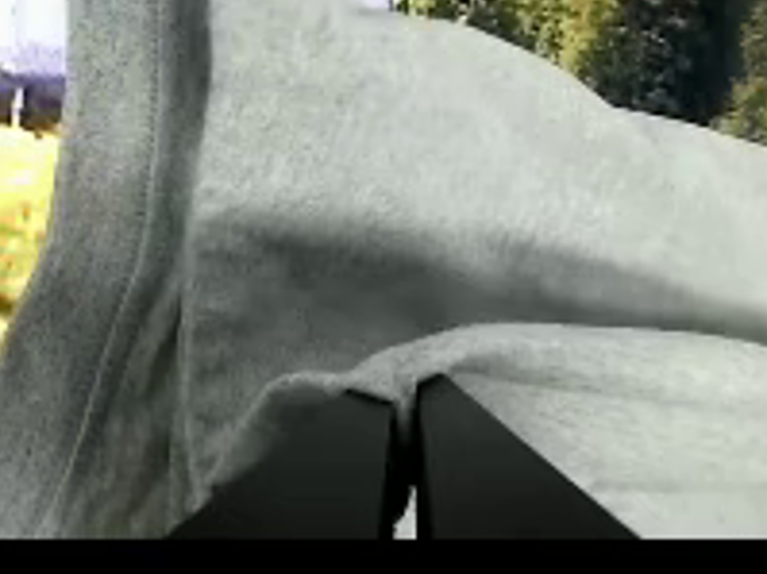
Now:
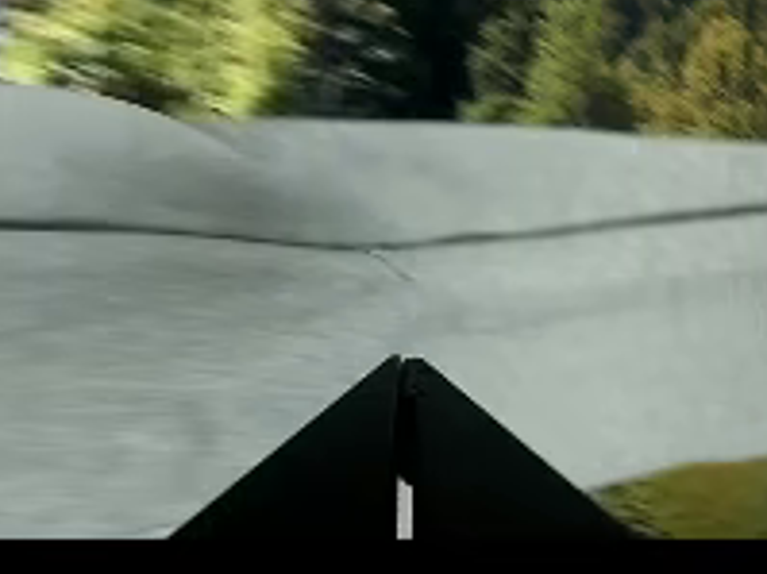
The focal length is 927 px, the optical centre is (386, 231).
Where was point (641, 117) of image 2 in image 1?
out of view
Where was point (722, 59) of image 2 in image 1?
out of view
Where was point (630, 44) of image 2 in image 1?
out of view
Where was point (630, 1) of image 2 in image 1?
out of view
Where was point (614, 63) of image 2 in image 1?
out of view
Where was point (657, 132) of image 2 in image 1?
out of view
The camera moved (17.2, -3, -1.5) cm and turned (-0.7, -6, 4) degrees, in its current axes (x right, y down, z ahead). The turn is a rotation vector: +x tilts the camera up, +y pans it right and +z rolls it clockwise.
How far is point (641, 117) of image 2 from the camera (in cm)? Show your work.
Match in image 1: out of view, so can't triangulate
Depth by eye ≈ 49.9 cm
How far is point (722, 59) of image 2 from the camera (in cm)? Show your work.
Match in image 1: out of view, so can't triangulate
Depth by eye ≈ 52.7 cm
